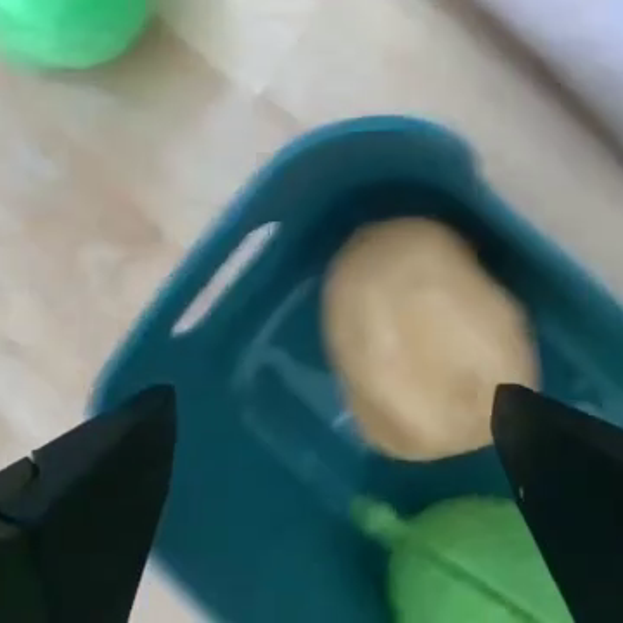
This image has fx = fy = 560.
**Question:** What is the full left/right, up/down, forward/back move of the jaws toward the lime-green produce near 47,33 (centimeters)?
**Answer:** 6.9 centimetres left, 7.4 centimetres up, 5.3 centimetres forward

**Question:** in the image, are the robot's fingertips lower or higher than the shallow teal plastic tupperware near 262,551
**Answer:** higher

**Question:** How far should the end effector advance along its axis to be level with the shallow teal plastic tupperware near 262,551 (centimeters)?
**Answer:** approx. 1.6 centimetres

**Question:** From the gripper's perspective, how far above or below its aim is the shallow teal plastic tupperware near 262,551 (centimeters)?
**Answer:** 4.9 centimetres down

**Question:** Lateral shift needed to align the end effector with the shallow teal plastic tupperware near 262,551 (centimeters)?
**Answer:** 1.7 centimetres left

